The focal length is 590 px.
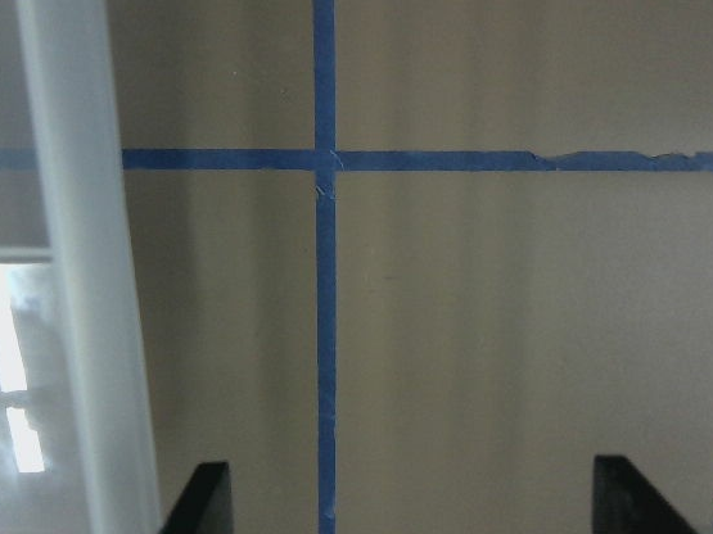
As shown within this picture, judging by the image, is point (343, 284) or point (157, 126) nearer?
point (157, 126)

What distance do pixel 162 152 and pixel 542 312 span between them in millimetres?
211

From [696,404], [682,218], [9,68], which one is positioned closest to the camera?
[9,68]

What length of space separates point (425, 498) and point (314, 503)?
0.212 feet

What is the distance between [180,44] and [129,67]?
0.086ft

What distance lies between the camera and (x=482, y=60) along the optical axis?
0.916 feet

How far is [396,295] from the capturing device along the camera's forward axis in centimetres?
31.1

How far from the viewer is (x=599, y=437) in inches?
13.39

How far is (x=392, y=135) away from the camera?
28.7 cm

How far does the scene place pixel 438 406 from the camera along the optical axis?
330 millimetres

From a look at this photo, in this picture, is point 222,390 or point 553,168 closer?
point 553,168

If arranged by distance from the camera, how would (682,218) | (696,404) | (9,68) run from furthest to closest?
(696,404) > (682,218) > (9,68)

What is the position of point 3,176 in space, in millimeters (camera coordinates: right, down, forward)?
(-169, -43, 285)

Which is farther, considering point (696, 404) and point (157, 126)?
point (696, 404)

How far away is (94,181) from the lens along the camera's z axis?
0.287 m

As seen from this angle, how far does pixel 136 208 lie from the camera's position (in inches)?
11.50

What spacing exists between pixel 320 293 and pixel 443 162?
0.301ft

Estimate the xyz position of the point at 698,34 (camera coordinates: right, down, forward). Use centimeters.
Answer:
(16.5, -11.3, 27.9)

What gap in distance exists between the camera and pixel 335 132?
286 mm

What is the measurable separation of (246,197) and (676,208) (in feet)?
0.723

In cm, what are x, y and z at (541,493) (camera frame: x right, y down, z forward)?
(10.9, 13.3, 34.9)

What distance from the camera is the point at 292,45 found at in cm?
27.4

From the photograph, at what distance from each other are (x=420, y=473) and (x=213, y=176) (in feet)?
0.658
